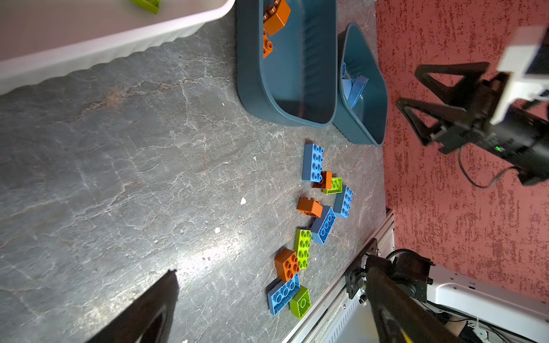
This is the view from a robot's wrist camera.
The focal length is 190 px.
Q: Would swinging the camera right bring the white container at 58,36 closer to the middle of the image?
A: No
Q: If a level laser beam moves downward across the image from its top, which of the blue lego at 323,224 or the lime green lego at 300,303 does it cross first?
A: The blue lego
